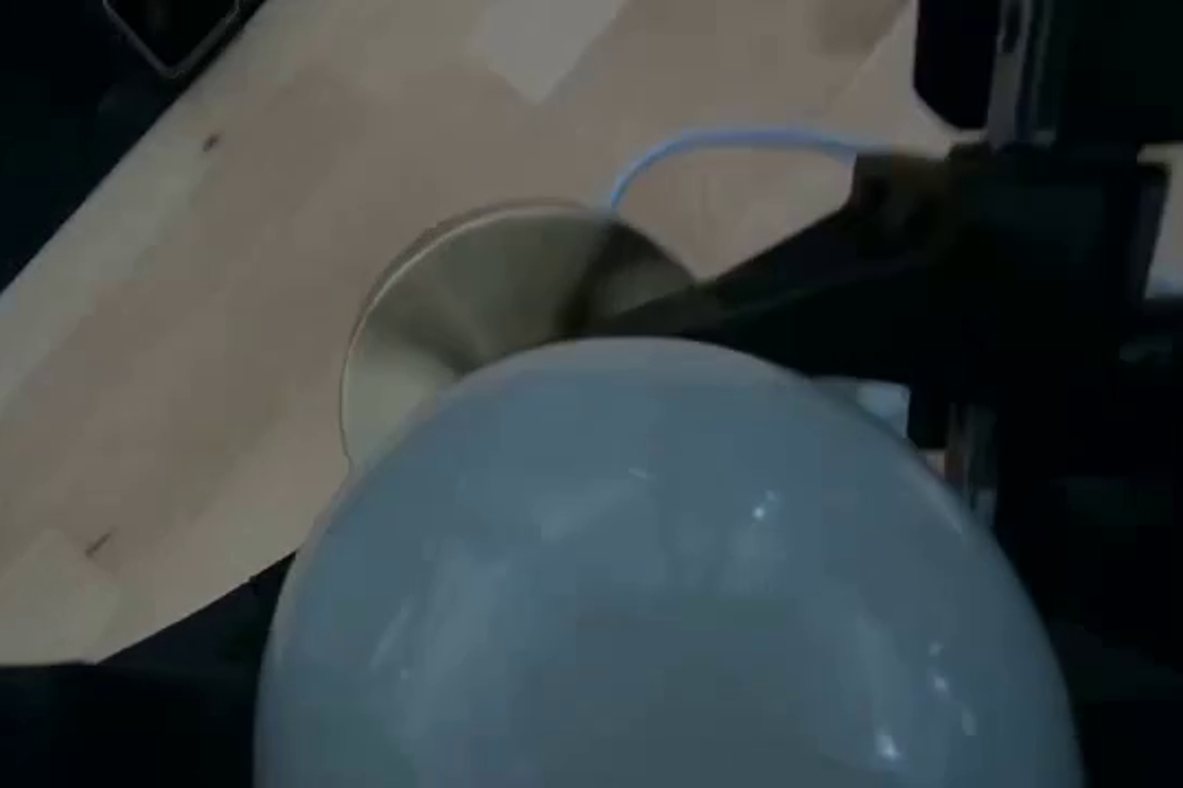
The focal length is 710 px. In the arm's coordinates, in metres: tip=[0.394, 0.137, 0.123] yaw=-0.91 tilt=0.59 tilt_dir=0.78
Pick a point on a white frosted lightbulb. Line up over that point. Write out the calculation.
White frosted lightbulb: pixel (660, 572)
Going straight down, the gripper lands at: (579, 517)
Offset right in the image ≈ 0.005 m
Offset up in the image ≈ -0.008 m
Image right, in the arm's axes = (cos(yaw), sin(yaw)) = (cos(-0.91), sin(-0.91)) = (0.614, -0.790)
Image up, in the arm's axes = (-sin(yaw), cos(yaw)) = (0.790, 0.614)
Move = offset right × image right + offset up × image up = 0.005 × (0.614, -0.790) + (-0.008) × (0.790, 0.614) = (-0.003, -0.009) m
New position = tip + move = (0.394, 0.137) + (-0.003, -0.009) = (0.391, 0.128) m
Length of the move = √((-0.003)² + (-0.009)²) = 0.009 m
Already lined up (within 0.02 m)? 0.009 < 0.02, so yes
